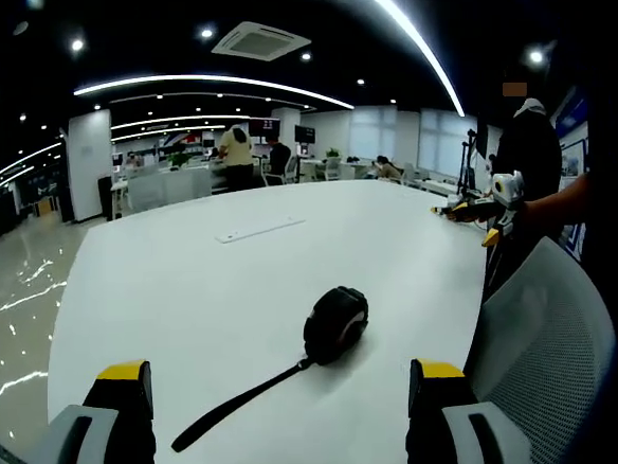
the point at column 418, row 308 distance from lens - 0.33 m
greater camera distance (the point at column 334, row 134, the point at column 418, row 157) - the point at column 334, row 134
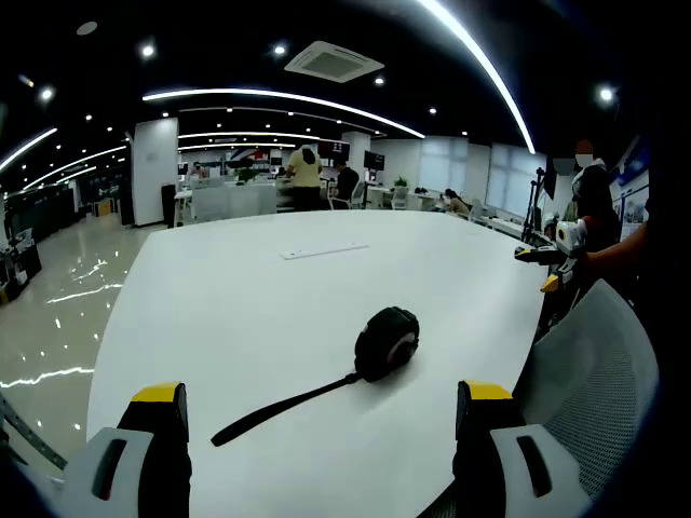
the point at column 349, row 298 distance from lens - 0.44 m
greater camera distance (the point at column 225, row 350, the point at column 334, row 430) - the point at column 225, row 350
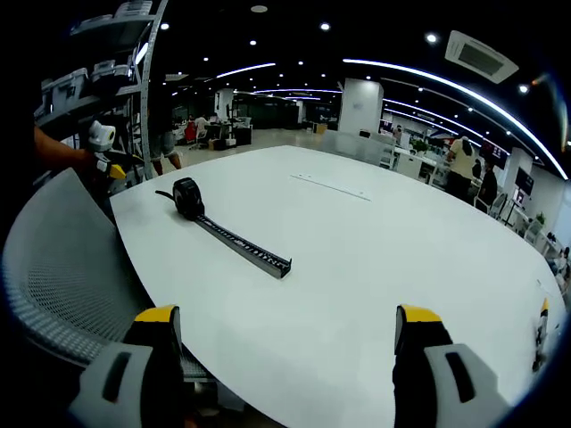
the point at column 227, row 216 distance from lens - 0.41 m
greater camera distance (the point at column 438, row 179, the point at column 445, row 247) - the point at column 438, row 179
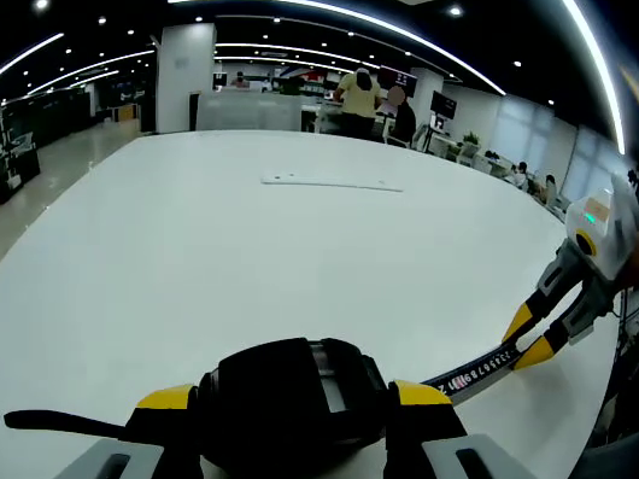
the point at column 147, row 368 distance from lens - 0.14 m
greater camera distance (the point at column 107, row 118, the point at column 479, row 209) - the point at column 107, row 118
